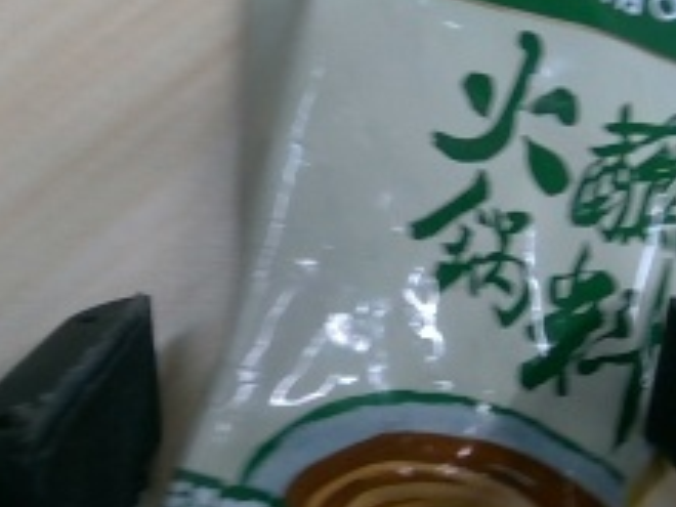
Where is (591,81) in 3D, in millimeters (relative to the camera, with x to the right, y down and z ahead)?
(39, -26, 103)

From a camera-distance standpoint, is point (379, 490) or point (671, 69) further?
point (671, 69)

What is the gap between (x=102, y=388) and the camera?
7.0 centimetres

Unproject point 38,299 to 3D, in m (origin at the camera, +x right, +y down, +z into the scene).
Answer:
(-0.049, 0.008, 0.110)

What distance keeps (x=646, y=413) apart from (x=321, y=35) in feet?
0.235

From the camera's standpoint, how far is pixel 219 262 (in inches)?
4.42

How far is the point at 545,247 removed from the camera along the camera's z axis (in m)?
0.094

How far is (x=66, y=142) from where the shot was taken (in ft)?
0.388

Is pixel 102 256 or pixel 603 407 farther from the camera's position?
pixel 102 256

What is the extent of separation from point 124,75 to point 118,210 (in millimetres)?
26

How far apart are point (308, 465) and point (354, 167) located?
41 mm

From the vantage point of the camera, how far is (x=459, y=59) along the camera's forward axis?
0.103m

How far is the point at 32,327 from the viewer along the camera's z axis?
10.8 cm

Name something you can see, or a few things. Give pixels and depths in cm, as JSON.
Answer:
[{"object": "packet", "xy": [557, 235], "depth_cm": 9.5}]

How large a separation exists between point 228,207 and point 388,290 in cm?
3.7

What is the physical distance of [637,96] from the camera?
102 millimetres

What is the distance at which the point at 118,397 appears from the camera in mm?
74
